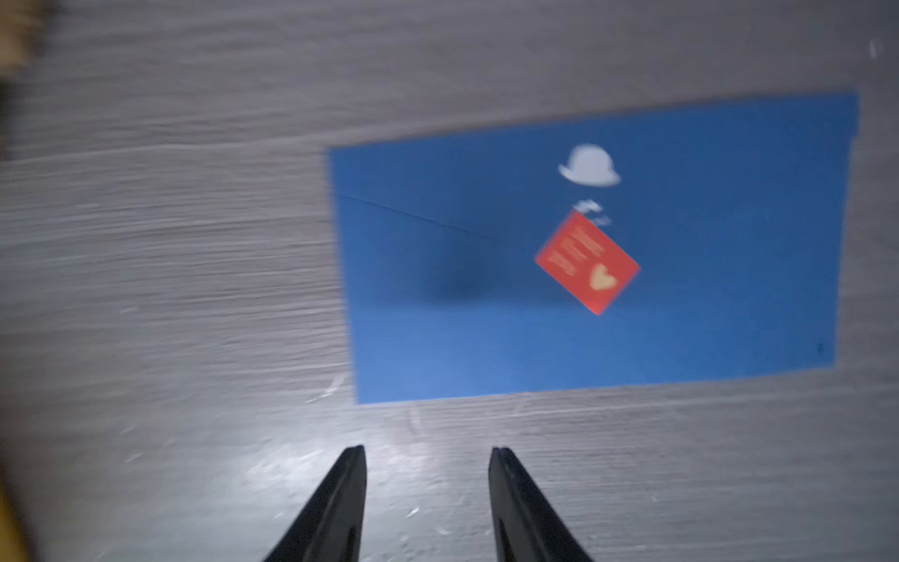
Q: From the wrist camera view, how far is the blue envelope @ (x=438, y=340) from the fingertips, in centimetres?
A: I'd put it at 5.6 centimeters.
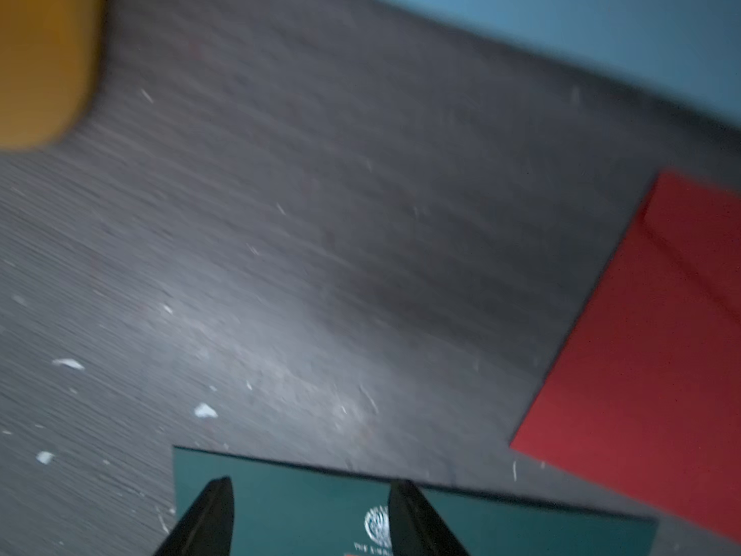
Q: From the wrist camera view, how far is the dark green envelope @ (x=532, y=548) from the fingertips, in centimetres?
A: I'd put it at 12.0 centimeters.
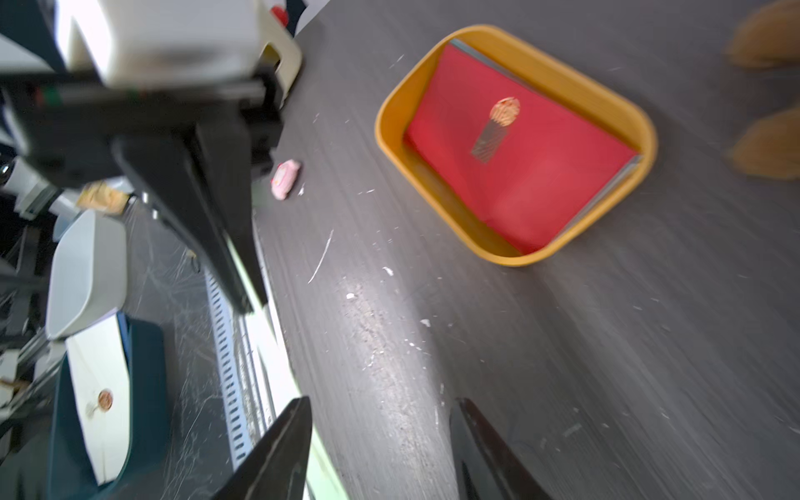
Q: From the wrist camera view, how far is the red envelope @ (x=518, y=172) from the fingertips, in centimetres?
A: I'd put it at 23.5 centimeters.
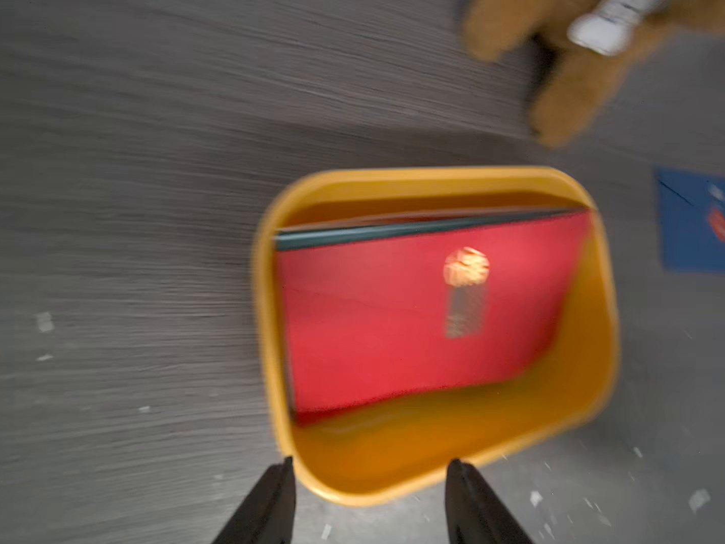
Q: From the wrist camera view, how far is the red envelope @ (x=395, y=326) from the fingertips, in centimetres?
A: I'd put it at 11.4 centimeters.
